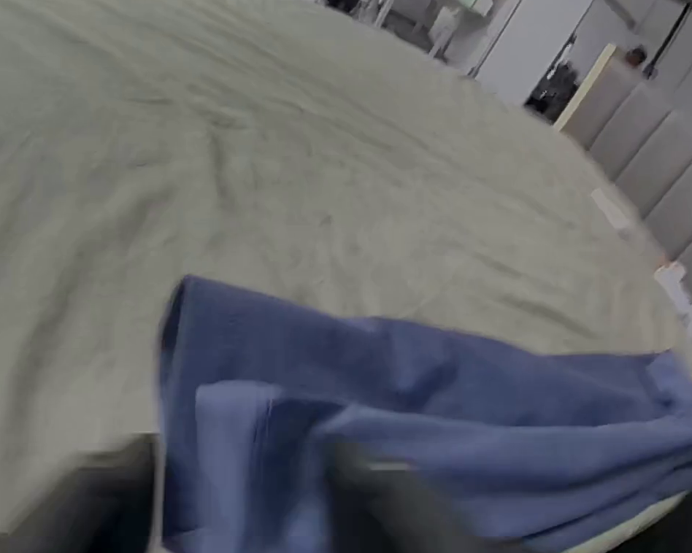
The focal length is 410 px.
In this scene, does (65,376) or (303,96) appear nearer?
(65,376)

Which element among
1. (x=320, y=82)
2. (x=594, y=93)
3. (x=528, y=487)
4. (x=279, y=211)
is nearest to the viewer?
(x=528, y=487)

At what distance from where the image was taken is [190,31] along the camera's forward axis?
1.303ft

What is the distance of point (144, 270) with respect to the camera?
0.576ft

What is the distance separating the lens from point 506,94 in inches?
116.40

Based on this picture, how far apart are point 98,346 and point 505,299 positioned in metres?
0.294

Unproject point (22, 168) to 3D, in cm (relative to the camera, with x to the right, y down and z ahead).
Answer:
(-17.2, -5.9, 17.1)

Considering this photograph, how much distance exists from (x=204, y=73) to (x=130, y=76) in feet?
0.253

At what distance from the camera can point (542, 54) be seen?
8.563ft

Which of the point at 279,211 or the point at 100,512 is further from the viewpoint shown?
the point at 279,211

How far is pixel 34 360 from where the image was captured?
123mm

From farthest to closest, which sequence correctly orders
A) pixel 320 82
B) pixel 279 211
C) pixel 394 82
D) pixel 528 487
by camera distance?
pixel 394 82 > pixel 320 82 > pixel 279 211 > pixel 528 487

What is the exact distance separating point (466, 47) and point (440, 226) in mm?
4192

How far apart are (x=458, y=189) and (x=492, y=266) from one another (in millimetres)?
110

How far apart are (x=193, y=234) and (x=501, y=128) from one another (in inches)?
29.95

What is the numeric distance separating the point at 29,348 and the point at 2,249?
54 millimetres

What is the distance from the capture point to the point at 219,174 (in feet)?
0.812

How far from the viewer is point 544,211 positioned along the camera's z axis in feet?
1.807

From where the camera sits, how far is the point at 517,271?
37.5 cm

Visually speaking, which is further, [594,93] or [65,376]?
[594,93]

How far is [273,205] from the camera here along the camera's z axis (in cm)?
25.5

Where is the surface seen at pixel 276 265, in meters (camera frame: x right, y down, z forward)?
(-0.037, -0.006, 0.222)

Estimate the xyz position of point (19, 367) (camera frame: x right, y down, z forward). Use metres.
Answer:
(-0.118, 0.036, 0.118)
